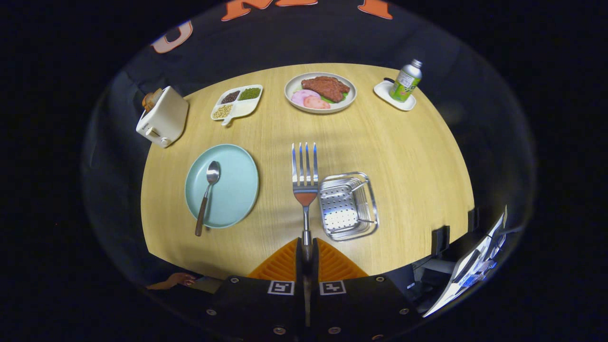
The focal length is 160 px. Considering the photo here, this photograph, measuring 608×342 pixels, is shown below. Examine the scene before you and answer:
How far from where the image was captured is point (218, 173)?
31.6 centimetres

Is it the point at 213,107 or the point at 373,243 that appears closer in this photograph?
the point at 373,243

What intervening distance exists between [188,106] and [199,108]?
0.098m

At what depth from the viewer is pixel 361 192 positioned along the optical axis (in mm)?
295

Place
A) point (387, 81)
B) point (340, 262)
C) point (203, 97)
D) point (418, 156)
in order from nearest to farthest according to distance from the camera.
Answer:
1. point (340, 262)
2. point (418, 156)
3. point (387, 81)
4. point (203, 97)

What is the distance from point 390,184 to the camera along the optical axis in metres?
0.297

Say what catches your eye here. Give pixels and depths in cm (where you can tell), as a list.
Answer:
- table [408, 156]: 31.0 cm
- holder [348, 205]: 29.0 cm
- fork [304, 178]
- plate [237, 183]: 31.3 cm
- small white tray [390, 92]: 36.1 cm

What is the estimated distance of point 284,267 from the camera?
3.44 inches

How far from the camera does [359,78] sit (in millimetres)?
414

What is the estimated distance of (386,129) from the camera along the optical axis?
33.6 cm

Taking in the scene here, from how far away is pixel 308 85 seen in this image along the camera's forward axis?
37.2 cm

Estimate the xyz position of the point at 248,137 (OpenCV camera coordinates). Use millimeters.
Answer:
(-148, -114, 359)

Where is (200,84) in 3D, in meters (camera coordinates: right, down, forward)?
(-0.579, -0.570, 0.532)

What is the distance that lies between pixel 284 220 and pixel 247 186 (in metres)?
0.109

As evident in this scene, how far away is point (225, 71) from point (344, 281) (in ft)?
2.875

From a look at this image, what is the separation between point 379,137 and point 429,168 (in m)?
0.157

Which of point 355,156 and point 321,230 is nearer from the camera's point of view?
point 321,230

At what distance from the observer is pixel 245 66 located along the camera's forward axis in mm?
488
